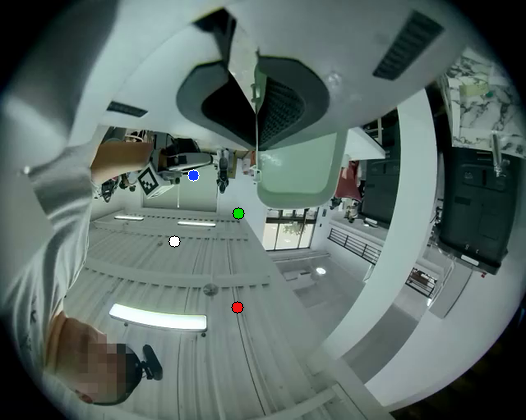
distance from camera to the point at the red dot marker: 1.50 m
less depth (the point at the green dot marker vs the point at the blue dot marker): the point at the blue dot marker
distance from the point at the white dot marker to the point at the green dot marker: 3.06 m
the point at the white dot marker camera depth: 2.88 m
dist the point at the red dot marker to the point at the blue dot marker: 4.47 m
